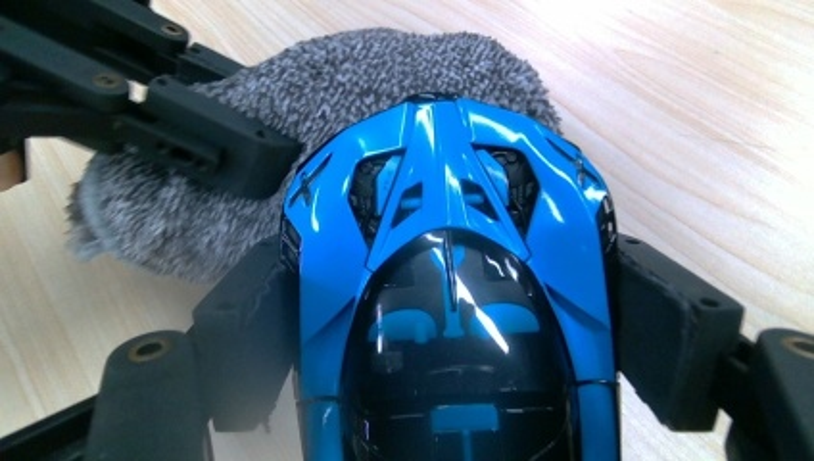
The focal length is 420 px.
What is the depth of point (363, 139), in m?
0.077
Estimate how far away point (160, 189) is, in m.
0.117
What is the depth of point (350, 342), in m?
0.068
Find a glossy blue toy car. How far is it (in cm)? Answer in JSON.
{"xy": [448, 235], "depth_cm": 7.0}
